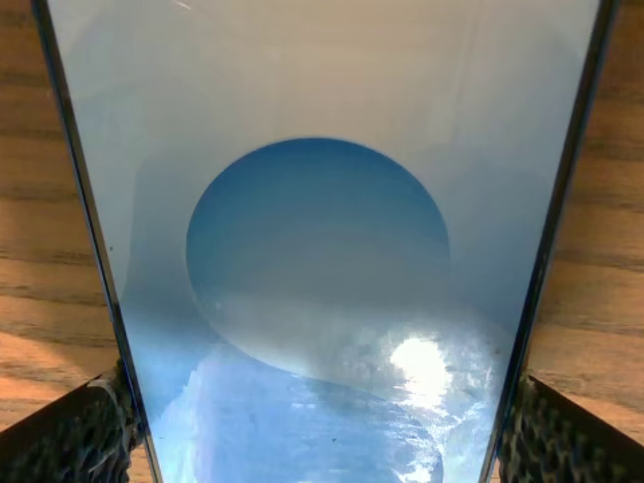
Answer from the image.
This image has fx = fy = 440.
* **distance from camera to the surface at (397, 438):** 9 cm
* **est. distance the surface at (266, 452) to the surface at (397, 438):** 3 cm
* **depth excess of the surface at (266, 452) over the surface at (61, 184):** 2 cm
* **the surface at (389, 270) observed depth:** 8 cm
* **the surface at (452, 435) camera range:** 9 cm
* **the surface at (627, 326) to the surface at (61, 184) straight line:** 11 cm
